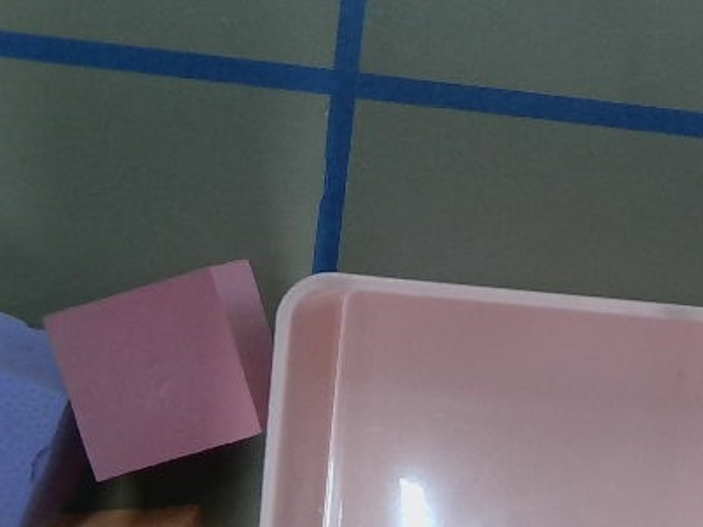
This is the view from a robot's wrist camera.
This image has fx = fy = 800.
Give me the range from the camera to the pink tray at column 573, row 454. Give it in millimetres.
328 millimetres.
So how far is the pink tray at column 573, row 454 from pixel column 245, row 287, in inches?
6.0 inches.
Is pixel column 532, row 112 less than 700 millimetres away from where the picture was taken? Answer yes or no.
Yes.
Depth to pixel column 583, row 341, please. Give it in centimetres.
32.4 centimetres.
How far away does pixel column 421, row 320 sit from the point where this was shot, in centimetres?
33.0 centimetres.
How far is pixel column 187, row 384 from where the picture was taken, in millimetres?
280 millimetres.
